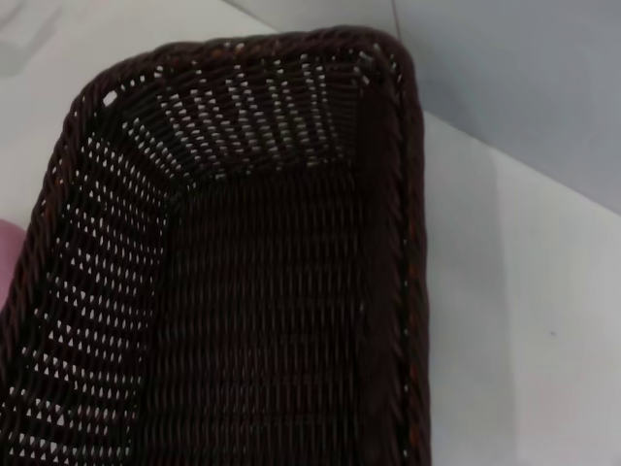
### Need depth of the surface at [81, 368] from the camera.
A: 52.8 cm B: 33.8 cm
B: 33.8 cm

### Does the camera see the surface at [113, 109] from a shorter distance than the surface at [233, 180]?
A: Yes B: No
A: Yes

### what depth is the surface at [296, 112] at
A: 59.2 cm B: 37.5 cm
B: 37.5 cm

